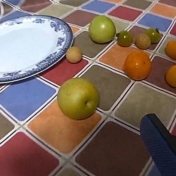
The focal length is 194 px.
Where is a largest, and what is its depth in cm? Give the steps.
Pixel: (78, 99)
Edges: (63, 83), (92, 113)
Size in the image = sqrt((92 - 63)**2 + (113 - 83)**2) = 42 px
Actual size ~ 4.8 cm
Distance from the camera = focal length * actual size / size in the image = 194 * 4.8 / 42 = 22.2 cm
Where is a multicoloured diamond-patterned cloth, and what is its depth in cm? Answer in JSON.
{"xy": [33, 158], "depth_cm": 19.3}
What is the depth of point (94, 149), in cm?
19.4
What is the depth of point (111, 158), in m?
0.18
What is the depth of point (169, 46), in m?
0.29
